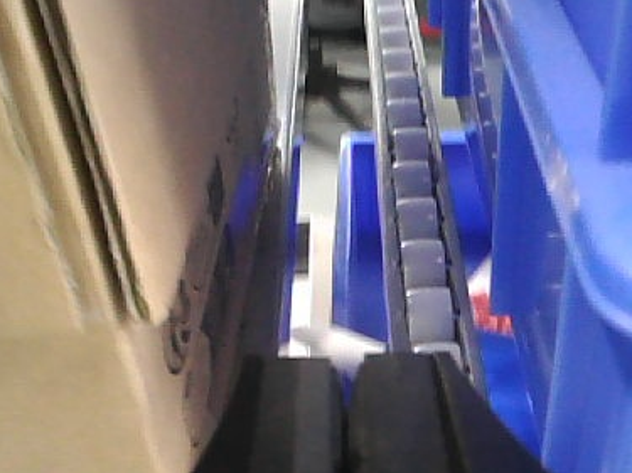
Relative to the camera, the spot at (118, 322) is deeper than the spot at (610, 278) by 1.2 in.
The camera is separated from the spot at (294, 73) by 25.2 in.
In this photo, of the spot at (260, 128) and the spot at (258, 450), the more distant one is the spot at (260, 128).
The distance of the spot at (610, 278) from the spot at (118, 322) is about 4.4 in.
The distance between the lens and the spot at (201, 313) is 11.2 in.
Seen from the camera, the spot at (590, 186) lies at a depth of 7.2 in.
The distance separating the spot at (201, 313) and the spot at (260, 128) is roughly 7.0 in.
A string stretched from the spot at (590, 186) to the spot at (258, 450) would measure 4.7 in.
